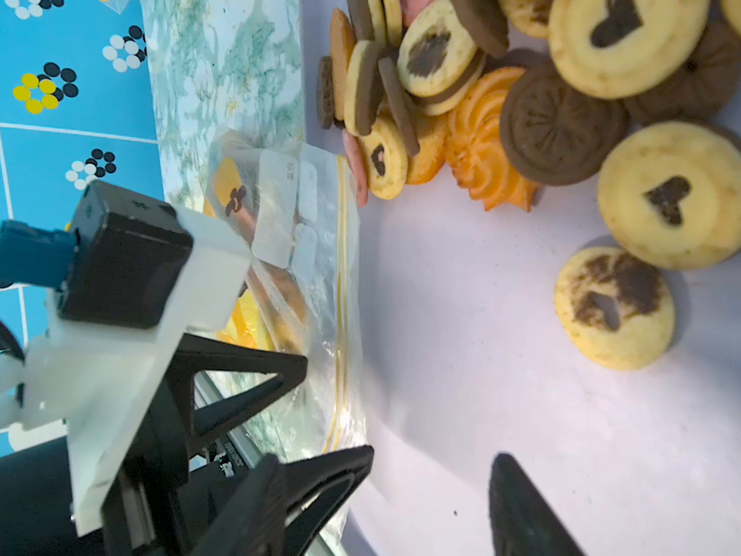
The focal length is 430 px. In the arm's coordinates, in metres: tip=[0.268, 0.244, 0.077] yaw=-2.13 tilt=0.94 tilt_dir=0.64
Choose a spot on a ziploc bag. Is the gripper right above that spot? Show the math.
Ziploc bag: pixel (282, 192)
Spot straight below the gripper: (551, 381)
Gap right in the picture ≈ -0.171 m
Gap up in the picture ≈ 0.044 m
Picture right, in the arm's axes = (cos(yaw), sin(yaw)) = (cos(-2.13), sin(-2.13)) = (-0.531, -0.848)
Picture up, in the arm's axes = (-sin(yaw), cos(yaw)) = (0.848, -0.531)
Move = gap right × picture right + gap up × picture up = -0.171 × (-0.531, -0.848) + 0.044 × (0.848, -0.531) = (0.128, 0.122) m
Goal = tip + move = (0.268, 0.244) + (0.128, 0.122) = (0.396, 0.366) m
Distance to move = √(0.128² + 0.122²) = 0.177 m
Lined up (within 0.02 m)? 0.177 ≥ 0.02, so no
